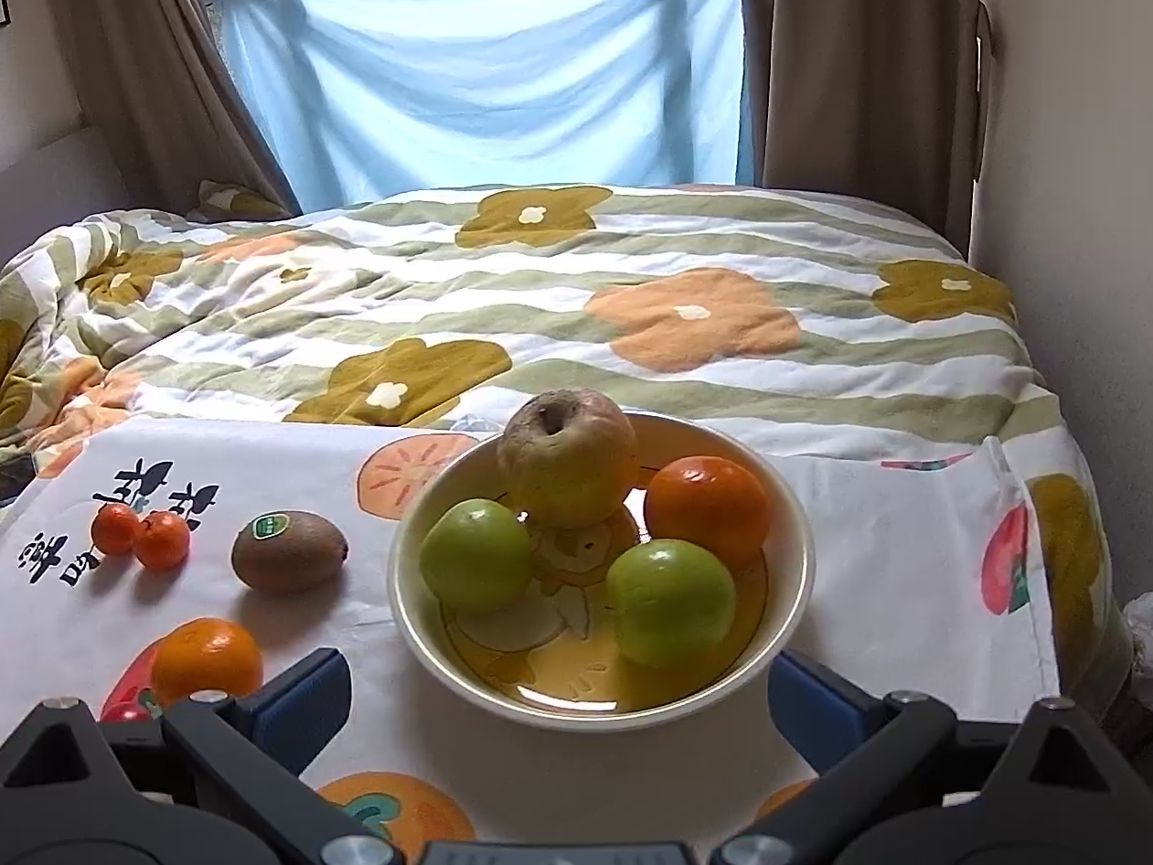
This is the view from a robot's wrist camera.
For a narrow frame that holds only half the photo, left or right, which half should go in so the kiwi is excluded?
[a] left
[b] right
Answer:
[b]
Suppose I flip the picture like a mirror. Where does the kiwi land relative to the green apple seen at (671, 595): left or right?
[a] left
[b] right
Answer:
[b]
